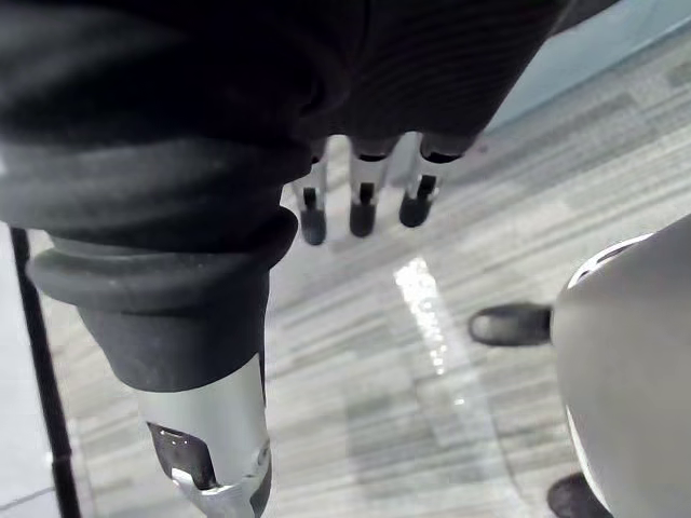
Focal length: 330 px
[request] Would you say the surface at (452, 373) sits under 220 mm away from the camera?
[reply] No
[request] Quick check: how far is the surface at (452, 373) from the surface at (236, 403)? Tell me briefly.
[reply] Close to 527 mm.
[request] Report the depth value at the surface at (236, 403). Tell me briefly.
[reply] Roughly 70 mm.
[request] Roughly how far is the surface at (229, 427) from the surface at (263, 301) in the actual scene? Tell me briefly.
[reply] 29 mm
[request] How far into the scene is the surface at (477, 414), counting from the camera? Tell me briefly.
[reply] Estimated at 521 mm.
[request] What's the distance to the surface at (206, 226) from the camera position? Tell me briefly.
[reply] Somewhere near 50 mm.
